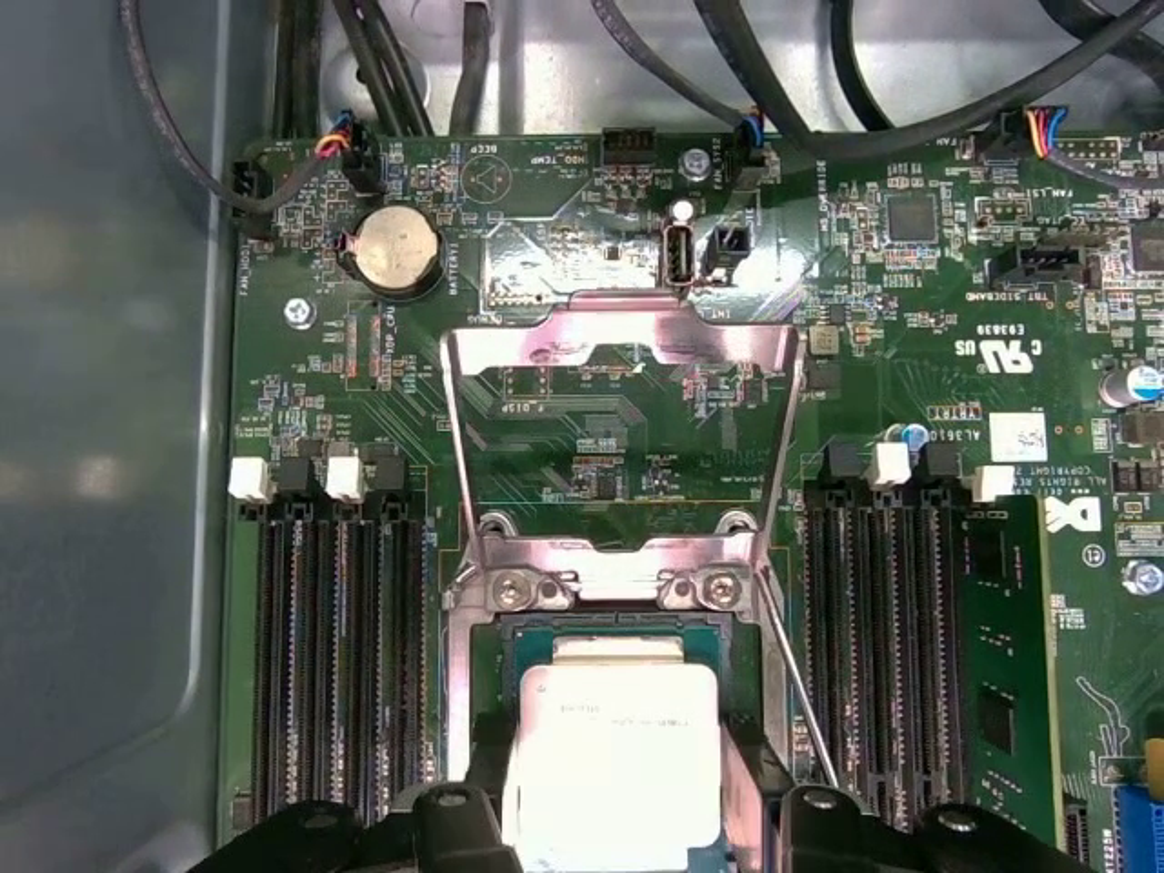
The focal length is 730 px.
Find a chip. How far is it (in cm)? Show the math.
Position in the image: (912, 213)
Opposite edges: (912, 193), (912, 242)
Apparent span = 242 - 193 = 49 px
Physical span ~ 1.2 cm
Depth = focal length * physical span / apparent span = 730 * 1.2 / 49 = 17.9 cm
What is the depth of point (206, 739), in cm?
15.9
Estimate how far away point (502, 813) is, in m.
0.111
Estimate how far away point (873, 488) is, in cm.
15.3
